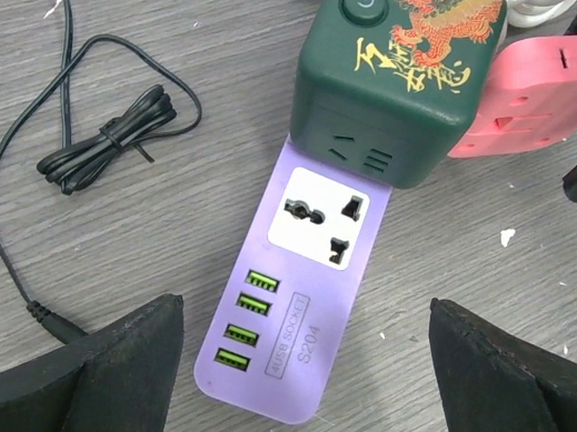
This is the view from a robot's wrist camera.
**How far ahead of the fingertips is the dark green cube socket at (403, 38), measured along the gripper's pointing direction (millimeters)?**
about 60 mm

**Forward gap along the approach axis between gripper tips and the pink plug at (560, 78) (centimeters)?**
about 6.0 cm

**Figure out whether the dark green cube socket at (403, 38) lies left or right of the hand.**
right

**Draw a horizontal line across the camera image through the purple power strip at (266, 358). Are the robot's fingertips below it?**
no

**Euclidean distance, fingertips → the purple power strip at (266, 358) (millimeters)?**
about 39 mm

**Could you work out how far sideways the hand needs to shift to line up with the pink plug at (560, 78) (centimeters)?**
right 8.3 cm

